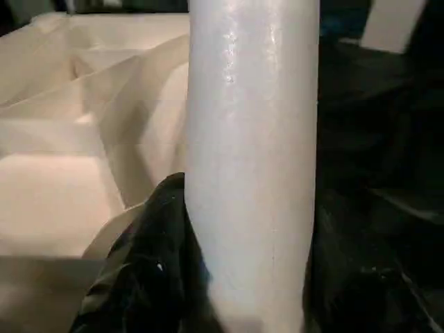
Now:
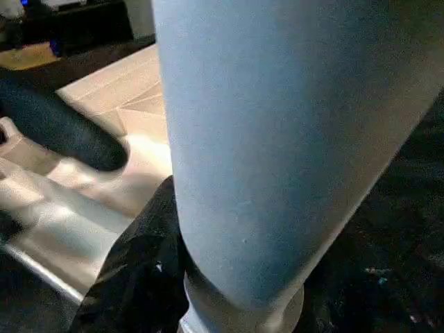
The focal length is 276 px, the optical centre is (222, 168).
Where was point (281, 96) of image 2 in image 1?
moved
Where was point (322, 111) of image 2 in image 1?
moved
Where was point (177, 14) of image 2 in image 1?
moved
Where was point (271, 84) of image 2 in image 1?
moved
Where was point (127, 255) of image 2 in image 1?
on the gripper
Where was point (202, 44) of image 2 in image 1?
moved
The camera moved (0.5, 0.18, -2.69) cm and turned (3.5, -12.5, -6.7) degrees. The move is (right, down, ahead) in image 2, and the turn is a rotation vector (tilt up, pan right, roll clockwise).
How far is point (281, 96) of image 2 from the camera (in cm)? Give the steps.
In image 1: it moved, so can't triangulate
Depth by eye ≈ 3.8 cm
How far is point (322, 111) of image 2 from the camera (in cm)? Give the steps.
In image 1: it moved, so can't triangulate
Depth by eye ≈ 3.9 cm
